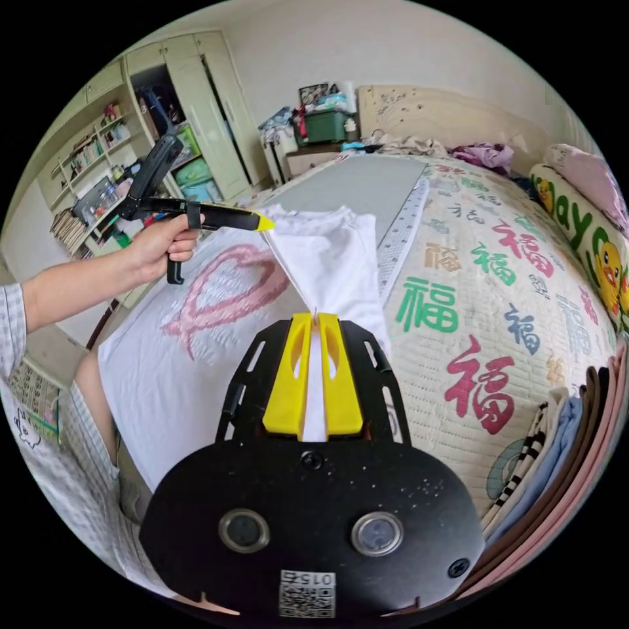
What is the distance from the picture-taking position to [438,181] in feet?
1.801

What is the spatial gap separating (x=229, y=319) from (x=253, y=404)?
26.3 cm

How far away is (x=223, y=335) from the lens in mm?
279

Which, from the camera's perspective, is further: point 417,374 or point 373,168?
point 373,168

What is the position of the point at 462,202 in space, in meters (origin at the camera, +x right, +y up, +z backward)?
(0.494, 0.399, -0.429)

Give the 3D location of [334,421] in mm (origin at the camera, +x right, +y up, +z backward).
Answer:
(7, -36, -60)

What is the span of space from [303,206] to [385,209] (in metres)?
0.245

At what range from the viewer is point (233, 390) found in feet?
0.229

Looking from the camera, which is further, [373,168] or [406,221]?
[373,168]

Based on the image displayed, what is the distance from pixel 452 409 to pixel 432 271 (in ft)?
0.767

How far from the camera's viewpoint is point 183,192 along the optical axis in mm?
1481

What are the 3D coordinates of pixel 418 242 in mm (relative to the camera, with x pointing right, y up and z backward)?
(219, 168, -340)

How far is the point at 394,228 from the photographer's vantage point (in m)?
0.370

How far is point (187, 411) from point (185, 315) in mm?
197

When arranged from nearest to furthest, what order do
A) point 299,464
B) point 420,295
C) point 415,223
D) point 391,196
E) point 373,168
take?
point 299,464 < point 420,295 < point 415,223 < point 391,196 < point 373,168

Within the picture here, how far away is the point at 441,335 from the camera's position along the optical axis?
8.89 inches

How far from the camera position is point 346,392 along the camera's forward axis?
2.77 inches

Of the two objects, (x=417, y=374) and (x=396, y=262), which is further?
(x=396, y=262)

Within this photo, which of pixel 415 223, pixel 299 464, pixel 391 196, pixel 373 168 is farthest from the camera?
pixel 373 168

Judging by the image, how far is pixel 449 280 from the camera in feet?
0.890

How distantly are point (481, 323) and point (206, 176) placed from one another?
104.96 inches

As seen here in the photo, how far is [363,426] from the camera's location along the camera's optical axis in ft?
0.198

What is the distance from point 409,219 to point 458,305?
27.0 cm
